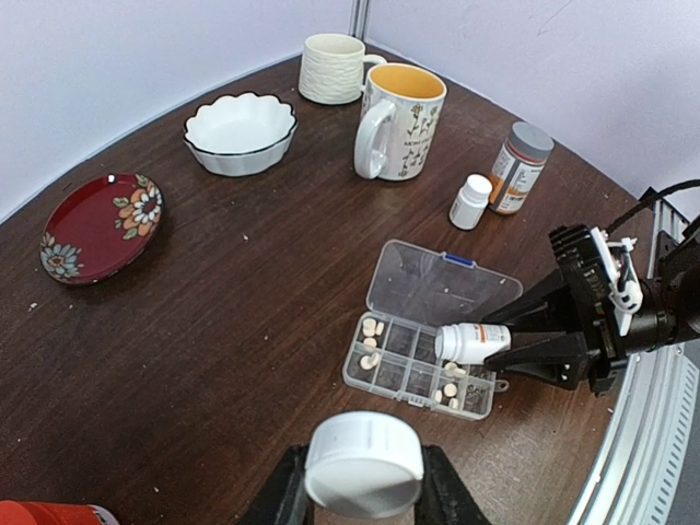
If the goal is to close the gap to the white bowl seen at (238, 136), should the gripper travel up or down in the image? up
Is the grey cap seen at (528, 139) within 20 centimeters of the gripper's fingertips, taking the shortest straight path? no
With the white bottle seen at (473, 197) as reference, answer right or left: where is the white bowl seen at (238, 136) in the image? left
